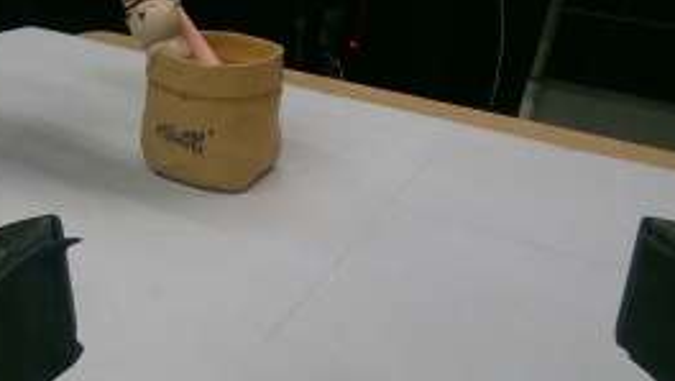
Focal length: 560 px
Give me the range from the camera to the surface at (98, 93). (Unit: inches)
Roughly 17.8 in
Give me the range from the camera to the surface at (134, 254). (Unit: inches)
Roughly 10.3 in
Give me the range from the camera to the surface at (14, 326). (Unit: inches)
Roughly 2.7 in
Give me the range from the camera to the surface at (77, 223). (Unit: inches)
Roughly 11.0 in
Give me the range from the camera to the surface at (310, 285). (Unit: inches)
Roughly 9.9 in
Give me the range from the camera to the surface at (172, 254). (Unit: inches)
Roughly 10.4 in
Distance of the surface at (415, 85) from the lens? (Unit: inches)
Roughly 74.4 in
